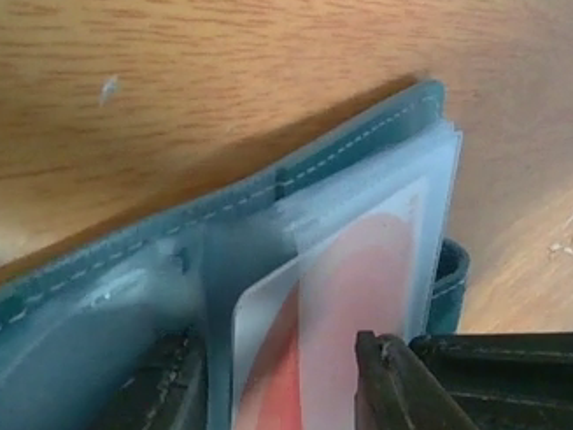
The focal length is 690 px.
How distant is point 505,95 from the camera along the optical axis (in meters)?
0.19

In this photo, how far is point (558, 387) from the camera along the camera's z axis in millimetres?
142

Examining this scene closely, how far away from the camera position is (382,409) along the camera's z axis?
75 millimetres

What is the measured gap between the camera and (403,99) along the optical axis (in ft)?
0.44

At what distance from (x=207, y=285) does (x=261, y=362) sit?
1.4 centimetres

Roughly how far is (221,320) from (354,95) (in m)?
0.05

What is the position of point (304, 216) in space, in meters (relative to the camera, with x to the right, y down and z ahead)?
(0.003, 0.000, 0.099)

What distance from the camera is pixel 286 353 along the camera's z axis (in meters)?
0.10

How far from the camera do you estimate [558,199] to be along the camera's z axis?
0.888 feet

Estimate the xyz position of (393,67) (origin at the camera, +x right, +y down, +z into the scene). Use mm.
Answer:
(21, -29, 133)

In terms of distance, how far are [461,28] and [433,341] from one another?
69 mm

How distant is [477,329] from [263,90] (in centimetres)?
15.5

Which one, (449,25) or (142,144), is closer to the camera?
(142,144)

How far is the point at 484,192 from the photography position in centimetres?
19.9

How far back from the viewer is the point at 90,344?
0.08 m

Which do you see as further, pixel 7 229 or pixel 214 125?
pixel 214 125

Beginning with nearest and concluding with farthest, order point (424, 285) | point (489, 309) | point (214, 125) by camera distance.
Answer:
1. point (214, 125)
2. point (424, 285)
3. point (489, 309)

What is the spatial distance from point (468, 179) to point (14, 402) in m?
0.14

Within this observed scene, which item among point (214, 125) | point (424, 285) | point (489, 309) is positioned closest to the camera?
point (214, 125)

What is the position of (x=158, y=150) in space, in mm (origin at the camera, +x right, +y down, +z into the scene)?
(-17, -9, 89)

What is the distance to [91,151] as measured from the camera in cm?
8.1

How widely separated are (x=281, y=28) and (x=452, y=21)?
6.2 cm

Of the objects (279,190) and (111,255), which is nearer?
(111,255)
